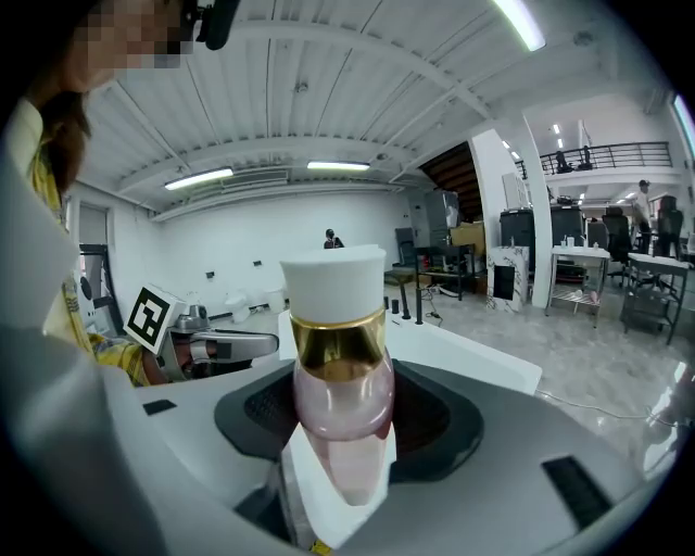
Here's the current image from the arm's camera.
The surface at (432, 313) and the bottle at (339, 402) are 2.28 meters apart.
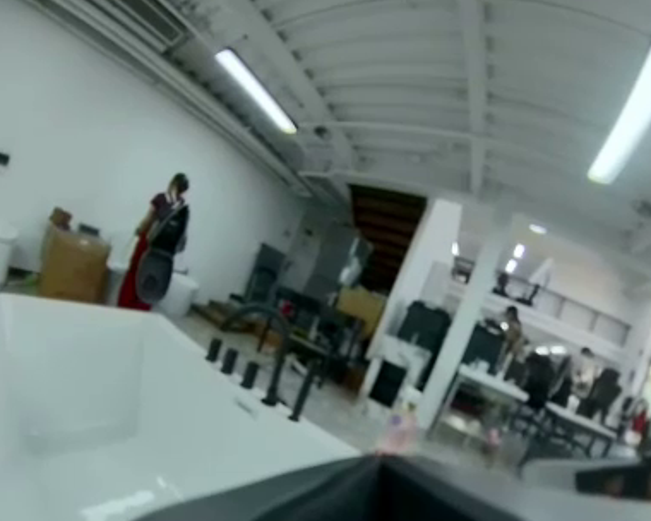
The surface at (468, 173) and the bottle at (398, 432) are 3.12 meters apart.
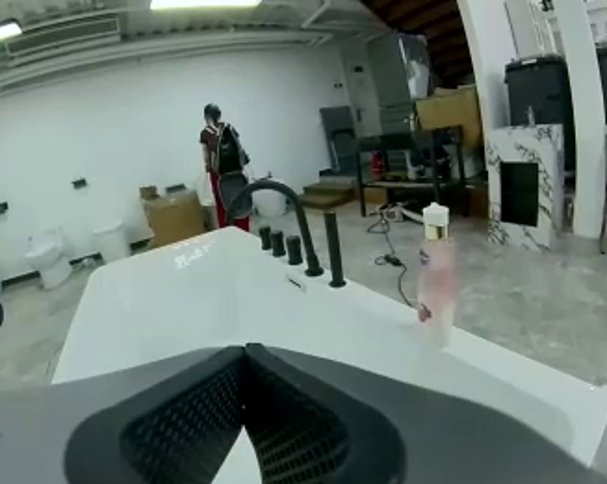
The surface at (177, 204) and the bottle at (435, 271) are 2.86 meters apart.
